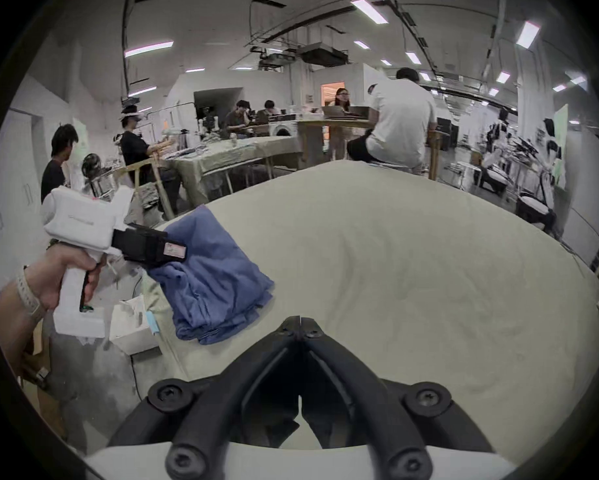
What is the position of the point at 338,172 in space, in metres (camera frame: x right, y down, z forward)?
(0.193, -0.334, 0.875)

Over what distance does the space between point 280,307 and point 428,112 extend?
1484 mm

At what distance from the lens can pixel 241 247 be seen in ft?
1.41

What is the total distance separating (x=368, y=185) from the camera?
71.9 cm

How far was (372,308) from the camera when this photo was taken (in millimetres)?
270

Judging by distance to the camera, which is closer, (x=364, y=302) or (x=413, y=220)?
(x=364, y=302)

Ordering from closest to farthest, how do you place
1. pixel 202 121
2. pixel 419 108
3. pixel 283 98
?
pixel 419 108
pixel 202 121
pixel 283 98

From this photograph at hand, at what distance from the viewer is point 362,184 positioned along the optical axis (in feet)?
2.40

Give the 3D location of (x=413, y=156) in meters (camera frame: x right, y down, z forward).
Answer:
(0.790, -0.575, 1.045)

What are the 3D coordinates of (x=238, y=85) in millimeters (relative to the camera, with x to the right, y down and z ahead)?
(-2198, -5425, 4853)

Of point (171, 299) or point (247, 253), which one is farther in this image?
point (247, 253)

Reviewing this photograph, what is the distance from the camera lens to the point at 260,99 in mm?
5569

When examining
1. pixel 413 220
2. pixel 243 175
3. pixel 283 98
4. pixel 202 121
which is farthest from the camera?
pixel 283 98

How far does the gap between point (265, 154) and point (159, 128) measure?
483.8cm

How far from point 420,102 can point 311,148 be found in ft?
5.70

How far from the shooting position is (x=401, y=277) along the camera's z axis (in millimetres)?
314

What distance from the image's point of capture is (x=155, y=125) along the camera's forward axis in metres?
3.56

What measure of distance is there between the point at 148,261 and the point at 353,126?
199.0cm

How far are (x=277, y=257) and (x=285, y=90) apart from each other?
8.18 meters

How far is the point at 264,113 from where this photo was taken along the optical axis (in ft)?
8.27

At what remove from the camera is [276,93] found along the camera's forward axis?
5784 mm

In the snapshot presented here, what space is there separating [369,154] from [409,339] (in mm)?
1326

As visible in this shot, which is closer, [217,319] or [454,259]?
[217,319]
